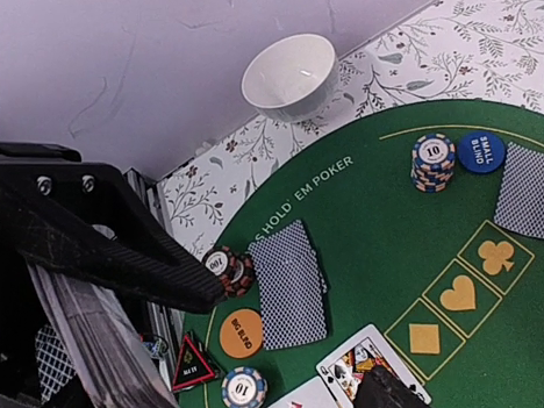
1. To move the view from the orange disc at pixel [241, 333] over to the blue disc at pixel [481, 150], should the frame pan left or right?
Right
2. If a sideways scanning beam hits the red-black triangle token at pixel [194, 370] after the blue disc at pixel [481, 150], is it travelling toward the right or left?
Left
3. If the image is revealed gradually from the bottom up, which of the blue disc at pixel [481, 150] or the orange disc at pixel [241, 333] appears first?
The orange disc
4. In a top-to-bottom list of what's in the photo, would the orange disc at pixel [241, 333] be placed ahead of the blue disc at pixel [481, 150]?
No
